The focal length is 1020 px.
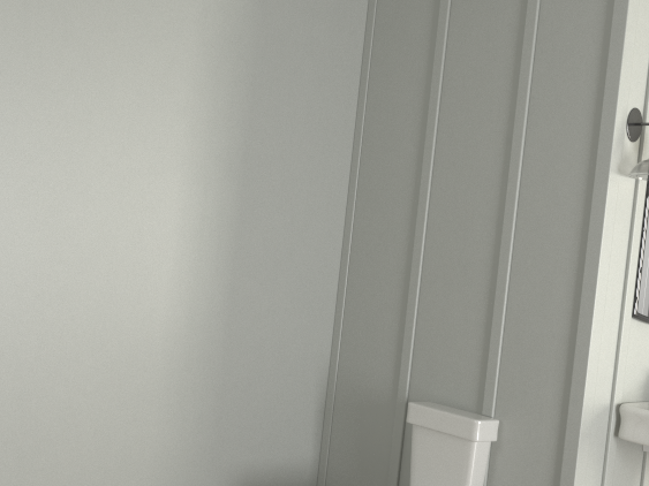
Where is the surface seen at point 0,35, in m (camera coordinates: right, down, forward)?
(-1.01, -0.65, 3.11)

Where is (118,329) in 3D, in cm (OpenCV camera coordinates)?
(-71, 30, 348)

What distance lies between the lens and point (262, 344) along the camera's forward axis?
3.92 metres

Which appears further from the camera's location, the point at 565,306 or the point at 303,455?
the point at 303,455

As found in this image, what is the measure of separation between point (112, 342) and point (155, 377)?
226mm

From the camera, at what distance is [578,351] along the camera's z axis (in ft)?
10.9

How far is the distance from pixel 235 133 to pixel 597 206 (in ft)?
4.29

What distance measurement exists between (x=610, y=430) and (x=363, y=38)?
1803 millimetres

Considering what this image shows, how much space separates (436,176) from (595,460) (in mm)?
1154

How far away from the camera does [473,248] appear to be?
3683 mm

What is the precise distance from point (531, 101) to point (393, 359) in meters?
1.10

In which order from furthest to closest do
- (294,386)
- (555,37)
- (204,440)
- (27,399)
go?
(294,386), (204,440), (555,37), (27,399)

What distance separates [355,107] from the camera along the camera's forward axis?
4.16m

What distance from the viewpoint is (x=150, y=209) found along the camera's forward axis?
3.53m

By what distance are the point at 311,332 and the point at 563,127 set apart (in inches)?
50.8

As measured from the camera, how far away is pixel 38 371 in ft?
10.8

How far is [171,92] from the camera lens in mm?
3554

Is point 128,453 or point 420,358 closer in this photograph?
point 128,453

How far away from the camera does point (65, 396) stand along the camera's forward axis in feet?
11.0

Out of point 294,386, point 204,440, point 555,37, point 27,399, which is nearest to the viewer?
point 27,399

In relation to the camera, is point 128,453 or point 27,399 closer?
point 27,399

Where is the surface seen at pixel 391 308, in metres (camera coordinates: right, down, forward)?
(0.26, 0.25, 3.95)

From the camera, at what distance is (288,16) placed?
3.89 metres
